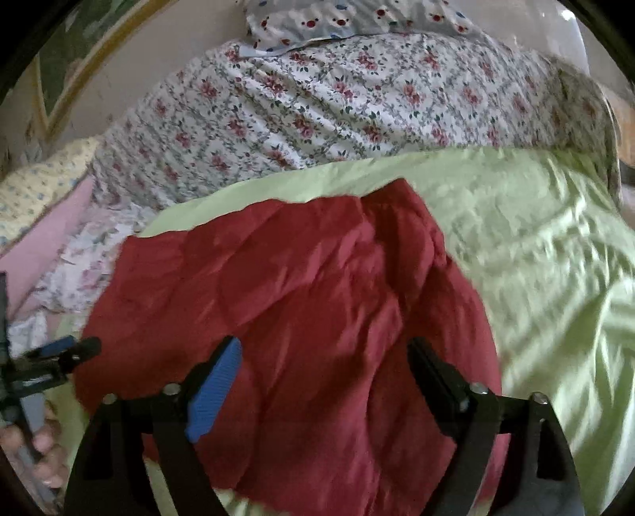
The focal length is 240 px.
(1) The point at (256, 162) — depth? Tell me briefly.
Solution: About 50.8 cm.
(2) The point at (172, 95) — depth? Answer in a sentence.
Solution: It's about 38.1 cm away.
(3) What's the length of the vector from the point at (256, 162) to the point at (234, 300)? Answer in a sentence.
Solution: That's roughly 43.1 cm.
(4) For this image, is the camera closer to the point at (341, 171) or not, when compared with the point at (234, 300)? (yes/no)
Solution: no
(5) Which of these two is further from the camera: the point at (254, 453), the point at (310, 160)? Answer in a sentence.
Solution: The point at (310, 160), it's more distant.
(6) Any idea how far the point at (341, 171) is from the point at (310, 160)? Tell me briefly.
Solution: Around 8.0 cm, point to point.
